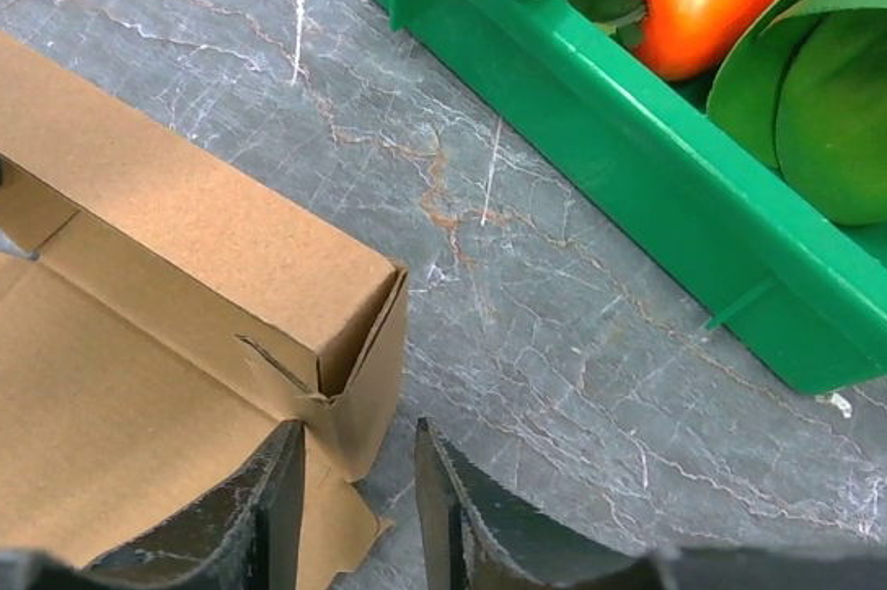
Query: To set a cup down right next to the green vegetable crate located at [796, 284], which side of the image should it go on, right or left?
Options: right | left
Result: right
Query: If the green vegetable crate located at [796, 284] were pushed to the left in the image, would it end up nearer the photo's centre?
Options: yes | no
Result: yes
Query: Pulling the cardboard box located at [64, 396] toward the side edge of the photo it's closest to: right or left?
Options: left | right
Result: left
